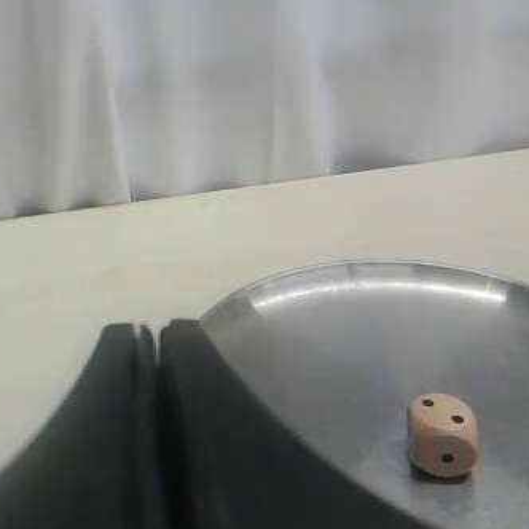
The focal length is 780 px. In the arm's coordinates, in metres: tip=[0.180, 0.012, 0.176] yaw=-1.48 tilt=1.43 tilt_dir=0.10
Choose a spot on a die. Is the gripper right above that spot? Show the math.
Die: pixel (440, 434)
Where the gripper would land: below the picture
Gap right in the picture ≈ 0.125 m
Gap up in the picture ≈ 0.185 m
Picture right, in the arm's axes = (cos(yaw), sin(yaw)) = (cos(-1.48), sin(-1.48)) = (0.091, -0.996)
Picture up, in the arm's axes = (-sin(yaw), cos(yaw)) = (0.996, 0.091)
Move = gap right × picture right + gap up × picture up = 0.125 × (0.091, -0.996) + 0.185 × (0.996, 0.091) = (0.196, -0.108) m
Target = tip + move = (0.180, 0.012) + (0.196, -0.108) = (0.376, -0.096) m
Length of the move = √(0.196² + (-0.108)²) = 0.224 m
Lined up (within 0.02 m)? 0.224 ≥ 0.02, so no
